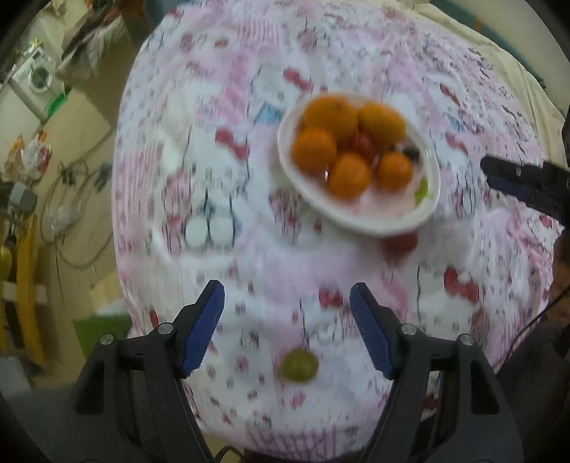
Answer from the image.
**Question:** For this image, is the camera closer to the point at (185,88) or not, when compared with the point at (307,309)?
[1] Yes
[2] No
**Answer:** 2

**Question:** distance camera the point at (362,249)
[1] 5.7 centimeters
[2] 20.8 centimeters
[3] 10.9 centimeters
[4] 3.0 centimeters
**Answer:** 2

**Question:** Does the point at (317,374) fall at a range of less than 10 centimeters from the camera?
[1] Yes
[2] No
**Answer:** 2

